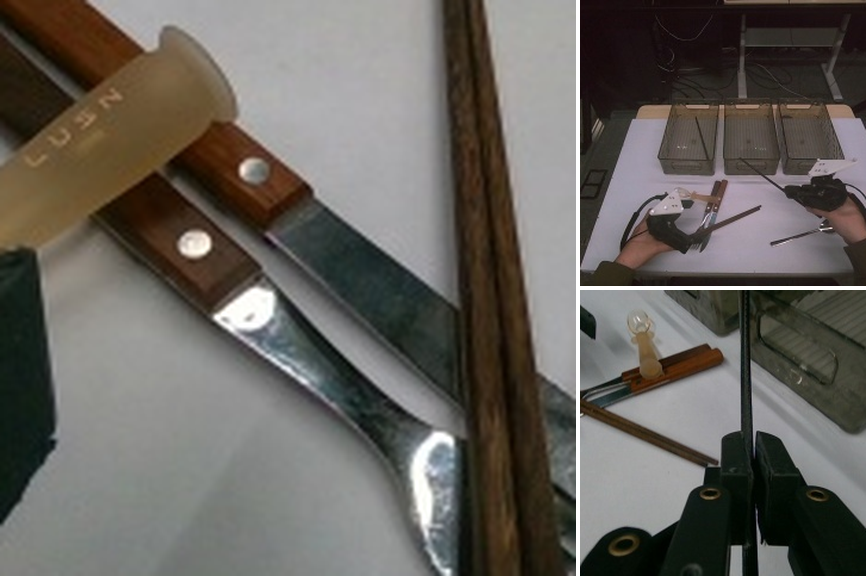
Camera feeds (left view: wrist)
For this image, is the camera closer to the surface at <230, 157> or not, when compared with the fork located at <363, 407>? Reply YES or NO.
NO

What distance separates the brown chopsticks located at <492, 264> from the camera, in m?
approx. 0.145 m

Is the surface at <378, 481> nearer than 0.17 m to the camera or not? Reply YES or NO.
YES

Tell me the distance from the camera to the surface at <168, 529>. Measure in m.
approx. 0.125 m

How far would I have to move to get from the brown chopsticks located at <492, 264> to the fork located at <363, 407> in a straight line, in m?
approx. 0.037 m

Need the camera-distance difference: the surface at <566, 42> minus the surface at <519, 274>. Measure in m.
approx. 0.045 m

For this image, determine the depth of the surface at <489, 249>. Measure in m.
approx. 0.147 m

